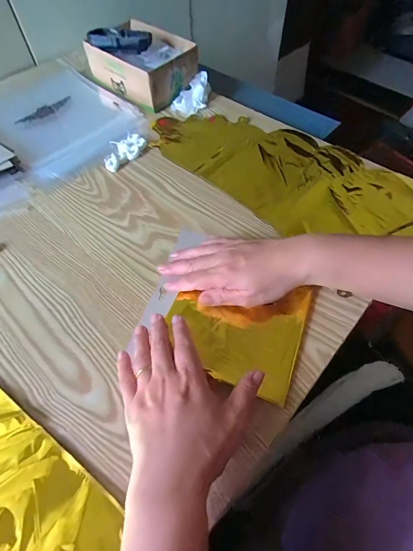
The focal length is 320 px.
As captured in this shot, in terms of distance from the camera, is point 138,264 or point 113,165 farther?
point 113,165

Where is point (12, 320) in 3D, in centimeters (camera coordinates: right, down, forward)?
(-22.1, 5.2, 35.9)

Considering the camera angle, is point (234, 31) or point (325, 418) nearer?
point (325, 418)

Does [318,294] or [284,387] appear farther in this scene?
[318,294]

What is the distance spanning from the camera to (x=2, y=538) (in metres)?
0.250

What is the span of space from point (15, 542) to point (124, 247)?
0.299 meters

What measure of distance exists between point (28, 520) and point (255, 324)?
0.859ft

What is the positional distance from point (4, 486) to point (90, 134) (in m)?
0.517

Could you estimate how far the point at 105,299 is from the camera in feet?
1.217

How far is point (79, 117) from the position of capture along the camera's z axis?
1.895 feet

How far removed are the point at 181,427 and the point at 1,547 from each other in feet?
0.573

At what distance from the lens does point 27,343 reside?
344 mm

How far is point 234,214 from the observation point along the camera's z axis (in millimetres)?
438

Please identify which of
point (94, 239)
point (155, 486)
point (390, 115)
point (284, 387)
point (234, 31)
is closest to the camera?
point (155, 486)

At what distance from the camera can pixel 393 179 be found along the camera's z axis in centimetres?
46.3

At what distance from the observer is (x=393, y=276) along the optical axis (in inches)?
11.81

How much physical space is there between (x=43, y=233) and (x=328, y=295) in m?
0.374

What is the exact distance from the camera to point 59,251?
41.0 centimetres

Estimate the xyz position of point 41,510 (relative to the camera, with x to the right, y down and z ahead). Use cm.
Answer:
(-13.6, 19.3, 26.0)

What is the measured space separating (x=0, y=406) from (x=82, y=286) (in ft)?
0.477

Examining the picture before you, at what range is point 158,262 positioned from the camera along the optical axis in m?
0.398

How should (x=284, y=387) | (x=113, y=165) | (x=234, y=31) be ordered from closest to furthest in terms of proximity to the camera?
(x=284, y=387) → (x=113, y=165) → (x=234, y=31)

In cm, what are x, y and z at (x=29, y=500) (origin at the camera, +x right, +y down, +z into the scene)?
(-14.7, 18.8, 26.3)
